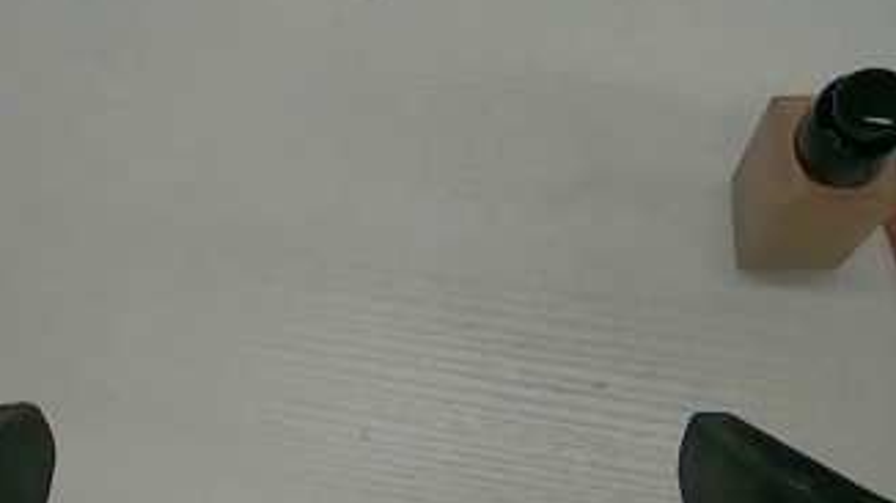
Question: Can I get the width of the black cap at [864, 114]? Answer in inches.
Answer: 0.8 in

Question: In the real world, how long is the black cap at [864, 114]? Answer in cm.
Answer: 3.0 cm

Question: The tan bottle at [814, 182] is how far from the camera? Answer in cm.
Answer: 26.8 cm

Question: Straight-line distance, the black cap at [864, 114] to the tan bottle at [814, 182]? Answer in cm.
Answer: 2.8 cm

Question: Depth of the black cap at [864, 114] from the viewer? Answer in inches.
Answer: 9.6 in

